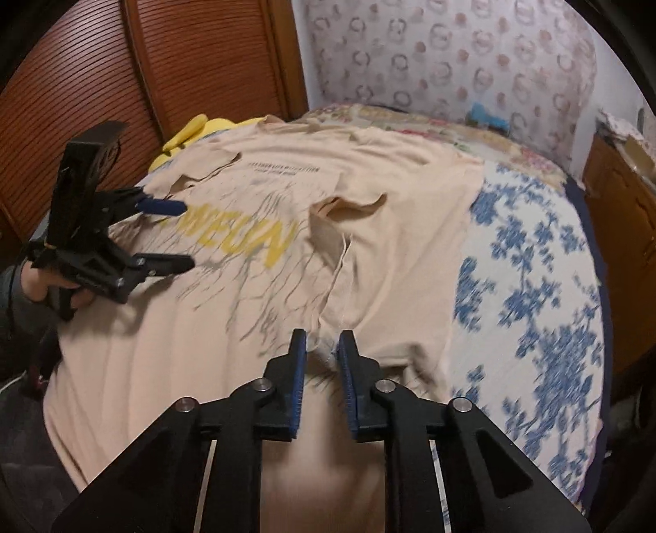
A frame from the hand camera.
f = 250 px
What is the direct line distance between the beige T-shirt @ x=394, y=254 and the yellow garment @ x=193, y=127, in cm? Just the number.
=> 89.4
What is the direct line distance between the surface at x=199, y=109 and the surface at x=374, y=67, in cm? Just the number.
=> 148.8
What is the direct line distance between the surface at x=308, y=60 and the blue floral bedspread @ x=533, y=287, in cm? Just the number.
=> 242.5
What is the direct line distance between the surface at x=207, y=354 and the surface at x=405, y=69, in cm? Just the number.
=> 212.5
What is the direct line distance between the surface at x=342, y=211 and the surface at x=240, y=182, in cm? Just the number.
=> 14.8
